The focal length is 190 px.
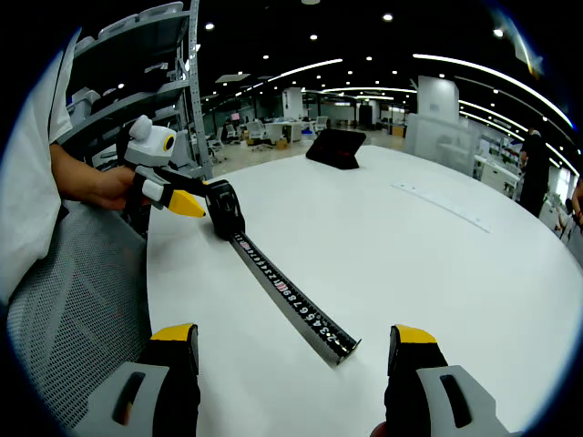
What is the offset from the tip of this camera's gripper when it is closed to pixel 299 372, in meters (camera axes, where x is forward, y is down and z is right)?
(0.010, 0.062, 0.000)

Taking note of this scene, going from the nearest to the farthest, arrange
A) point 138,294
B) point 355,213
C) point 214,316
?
point 214,316 < point 138,294 < point 355,213

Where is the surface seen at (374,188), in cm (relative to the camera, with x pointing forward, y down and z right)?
(43.8, -10.6, 19.8)

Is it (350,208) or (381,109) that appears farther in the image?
(381,109)

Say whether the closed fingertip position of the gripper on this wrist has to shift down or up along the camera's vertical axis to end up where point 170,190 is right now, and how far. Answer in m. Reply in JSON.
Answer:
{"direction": "up", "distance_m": 0.109}

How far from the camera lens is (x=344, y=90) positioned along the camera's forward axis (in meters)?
4.992

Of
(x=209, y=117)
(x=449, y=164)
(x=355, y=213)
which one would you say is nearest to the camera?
(x=355, y=213)

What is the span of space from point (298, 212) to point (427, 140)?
1.099 metres

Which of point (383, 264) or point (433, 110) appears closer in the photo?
point (383, 264)

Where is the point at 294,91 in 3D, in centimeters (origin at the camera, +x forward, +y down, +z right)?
(494.5, -441.4, 1.7)

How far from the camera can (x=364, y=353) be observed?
5.68 inches

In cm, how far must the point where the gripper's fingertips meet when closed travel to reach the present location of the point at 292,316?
5.8

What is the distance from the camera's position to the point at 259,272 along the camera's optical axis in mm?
228

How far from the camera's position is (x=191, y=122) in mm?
1008

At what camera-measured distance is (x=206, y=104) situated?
462.8 centimetres

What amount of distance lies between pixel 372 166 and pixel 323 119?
218.57 inches

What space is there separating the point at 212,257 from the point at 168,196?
0.116m

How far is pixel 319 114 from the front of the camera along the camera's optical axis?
531.3 cm

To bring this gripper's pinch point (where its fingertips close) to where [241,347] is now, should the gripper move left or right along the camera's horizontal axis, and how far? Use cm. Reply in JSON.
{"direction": "left", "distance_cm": 5.5}

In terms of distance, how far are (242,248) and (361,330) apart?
7.47 inches

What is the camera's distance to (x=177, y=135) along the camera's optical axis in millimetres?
962

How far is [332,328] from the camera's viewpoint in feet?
0.519

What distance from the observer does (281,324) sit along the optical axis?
0.179 m

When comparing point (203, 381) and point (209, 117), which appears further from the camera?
point (209, 117)

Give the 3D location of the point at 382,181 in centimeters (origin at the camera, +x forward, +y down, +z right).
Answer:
(47.4, -13.4, 23.9)

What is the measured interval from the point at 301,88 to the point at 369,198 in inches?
254.64

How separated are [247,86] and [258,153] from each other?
3148mm
